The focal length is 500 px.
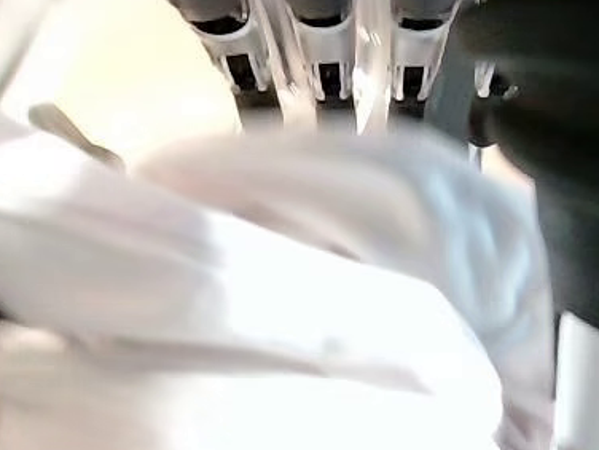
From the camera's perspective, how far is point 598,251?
63 mm

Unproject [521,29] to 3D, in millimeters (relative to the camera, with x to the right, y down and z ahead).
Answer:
(26, -23, 60)

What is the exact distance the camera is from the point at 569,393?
0.275 feet

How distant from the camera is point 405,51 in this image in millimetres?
141

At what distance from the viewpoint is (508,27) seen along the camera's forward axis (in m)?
0.06

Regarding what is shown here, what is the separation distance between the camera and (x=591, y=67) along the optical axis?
55 millimetres

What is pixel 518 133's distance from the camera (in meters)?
0.07

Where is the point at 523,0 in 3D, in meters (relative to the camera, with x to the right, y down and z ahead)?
(0.025, -0.025, 0.057)

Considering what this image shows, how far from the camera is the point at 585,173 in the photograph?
0.06 meters

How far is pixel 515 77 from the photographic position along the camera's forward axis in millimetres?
67

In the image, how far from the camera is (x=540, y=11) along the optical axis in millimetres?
56

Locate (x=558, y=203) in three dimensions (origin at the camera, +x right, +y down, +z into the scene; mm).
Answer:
(35, -3, 66)
